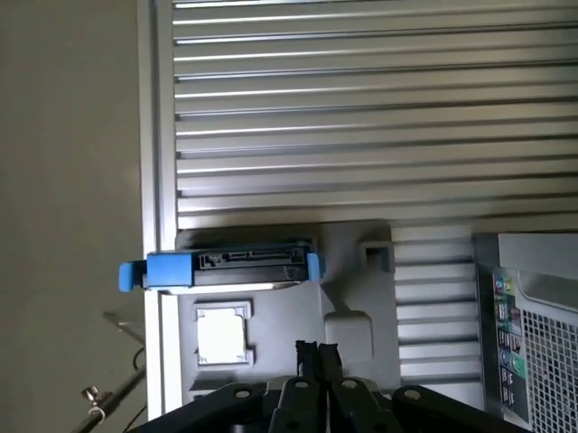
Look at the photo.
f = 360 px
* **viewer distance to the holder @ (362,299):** 0.353 metres.
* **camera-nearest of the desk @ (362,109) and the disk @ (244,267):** The disk.
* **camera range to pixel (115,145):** 1.238 metres.
